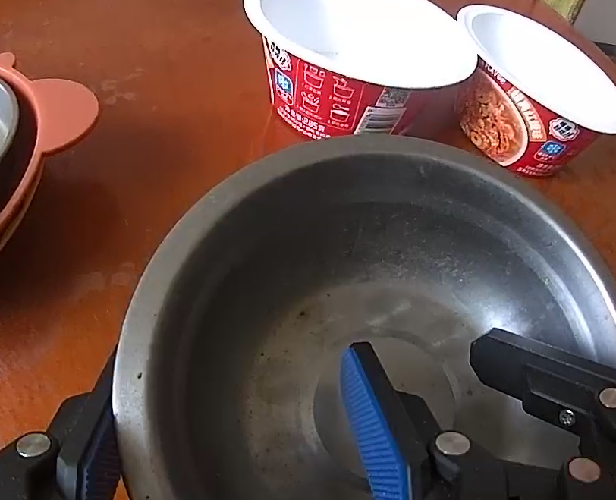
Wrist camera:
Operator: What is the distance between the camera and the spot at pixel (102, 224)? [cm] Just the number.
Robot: 16.7
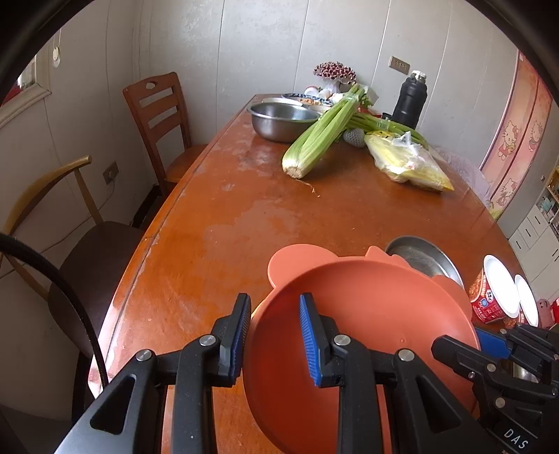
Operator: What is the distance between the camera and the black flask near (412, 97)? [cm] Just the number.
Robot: 49.7
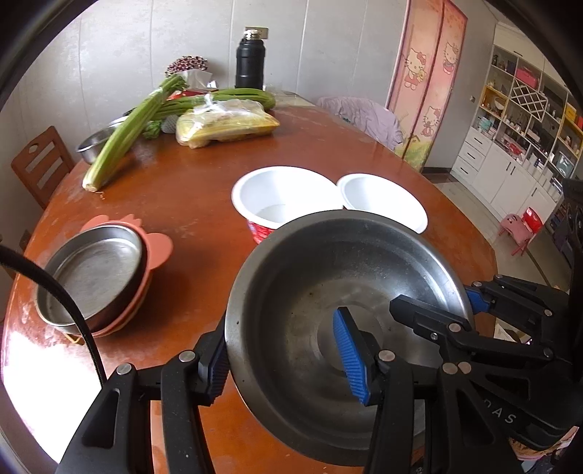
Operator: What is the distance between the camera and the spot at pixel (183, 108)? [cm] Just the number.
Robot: 43.3
